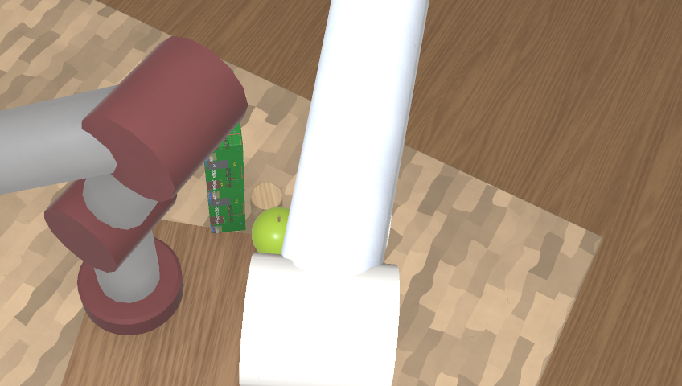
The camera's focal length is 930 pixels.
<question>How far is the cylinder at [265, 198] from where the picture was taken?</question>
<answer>About 1.075 meters</answer>
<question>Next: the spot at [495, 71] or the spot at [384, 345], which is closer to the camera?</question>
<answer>The spot at [384, 345]</answer>
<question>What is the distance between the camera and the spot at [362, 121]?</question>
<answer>About 0.481 meters</answer>
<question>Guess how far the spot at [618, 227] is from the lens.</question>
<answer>About 1.980 meters</answer>
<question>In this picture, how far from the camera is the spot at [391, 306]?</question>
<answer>About 0.457 meters</answer>
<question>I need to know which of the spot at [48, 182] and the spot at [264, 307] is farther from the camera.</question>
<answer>The spot at [48, 182]</answer>
